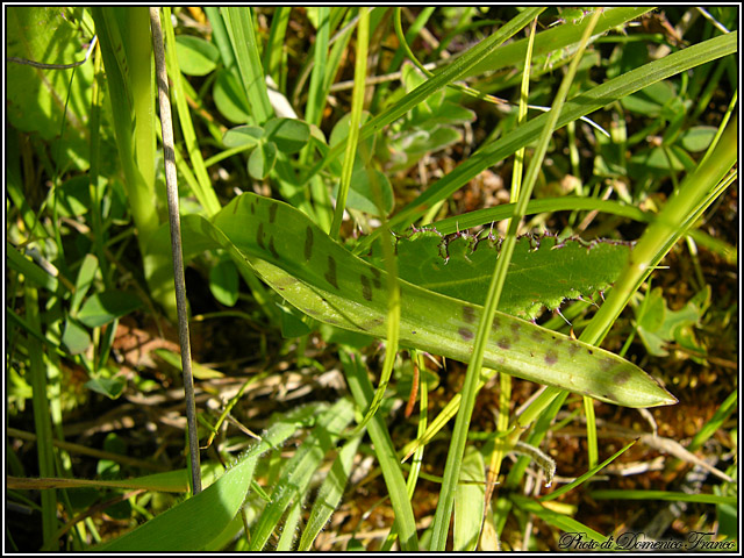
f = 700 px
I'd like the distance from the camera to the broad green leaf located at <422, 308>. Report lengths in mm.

It's about 156 mm away.

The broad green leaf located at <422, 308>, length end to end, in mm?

I'd put the broad green leaf located at <422, 308> at 117 mm.

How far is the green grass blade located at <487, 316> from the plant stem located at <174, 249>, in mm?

approx 80 mm

